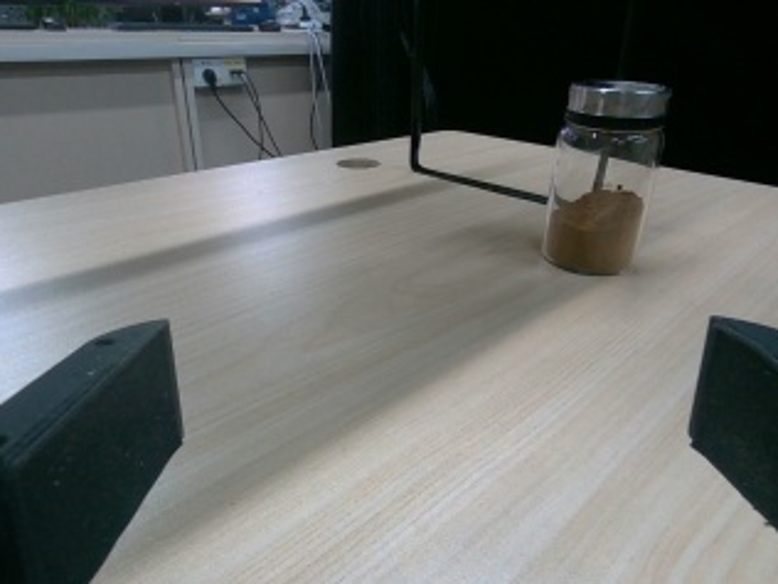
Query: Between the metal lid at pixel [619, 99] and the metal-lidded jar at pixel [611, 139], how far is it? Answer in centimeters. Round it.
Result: The distance is about 2cm.
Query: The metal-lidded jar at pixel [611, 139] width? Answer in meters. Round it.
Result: 0.06m or so.
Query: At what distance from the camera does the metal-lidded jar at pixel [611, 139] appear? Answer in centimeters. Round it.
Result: Somewhere near 29cm.
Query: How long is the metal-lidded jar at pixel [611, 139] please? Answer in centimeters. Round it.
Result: I'd guess 11cm.
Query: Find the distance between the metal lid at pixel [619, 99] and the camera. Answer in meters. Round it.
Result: That's 0.29m.
